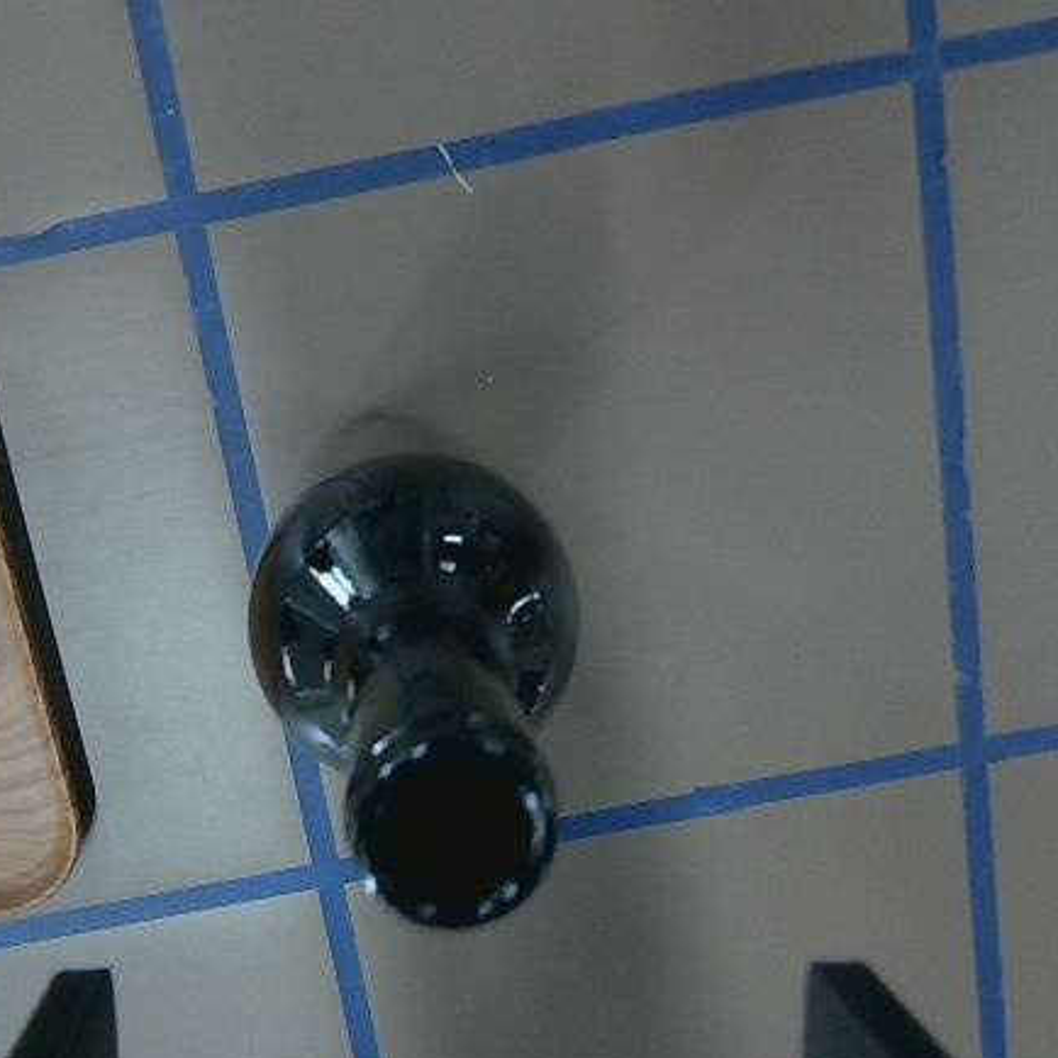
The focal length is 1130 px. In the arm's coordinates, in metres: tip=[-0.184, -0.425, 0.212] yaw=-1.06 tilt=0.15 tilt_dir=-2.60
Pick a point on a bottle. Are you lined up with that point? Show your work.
Bottle: at (447, 693)
Where the gripper would land: (434, 860)
Offset right in the picture ≈ 0.003 m
Offset up in the picture ≈ 0.024 m
Picture right, in the arm's axes = (cos(yaw), sin(yaw)) = (cos(-1.06), sin(-1.06)) = (0.489, -0.872)
Picture up, in the arm's axes = (-sin(yaw), cos(yaw)) = (0.872, 0.489)
Move = offset right · picture right + offset up · picture up = 0.003 · (0.489, -0.872) + 0.024 · (0.872, 0.489) = (0.022, 0.009) m
Target = tip + move = (-0.184, -0.425) + (0.022, 0.009) = (-0.162, -0.416) m
Length of the move = √(0.022² + 0.009²) = 0.024 m
Lined up (within 0.02 m)? 0.024 ≥ 0.02, so no
